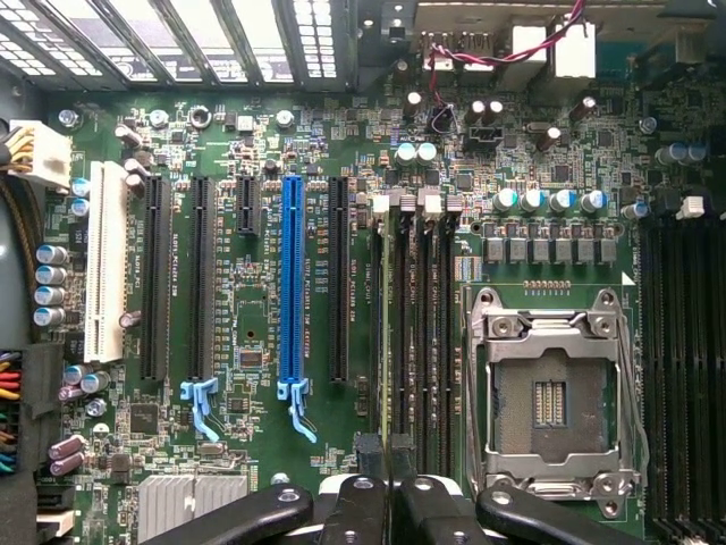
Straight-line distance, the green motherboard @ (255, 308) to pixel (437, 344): 3.3 inches.
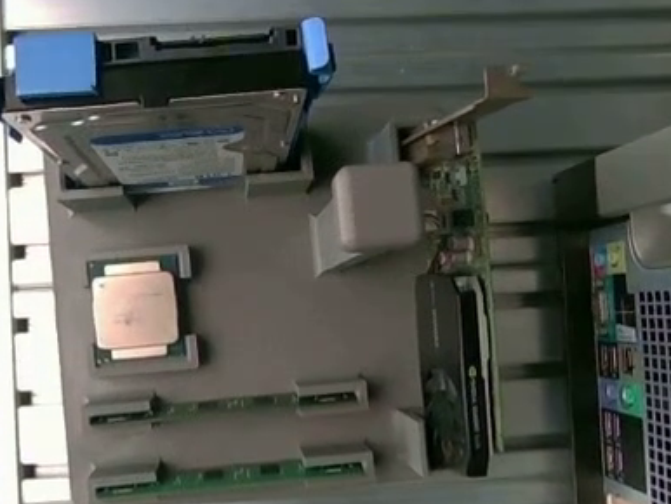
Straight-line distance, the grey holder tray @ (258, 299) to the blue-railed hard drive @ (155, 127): 5.6 inches.
